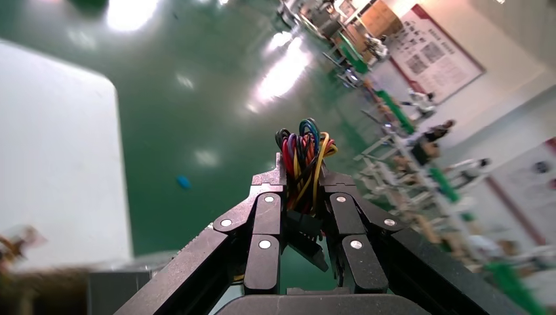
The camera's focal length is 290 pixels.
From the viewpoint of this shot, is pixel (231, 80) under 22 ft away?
yep

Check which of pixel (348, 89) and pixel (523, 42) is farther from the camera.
pixel (348, 89)

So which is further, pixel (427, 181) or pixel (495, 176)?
pixel (495, 176)

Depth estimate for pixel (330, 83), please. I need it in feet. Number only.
19

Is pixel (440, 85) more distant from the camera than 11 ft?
yep

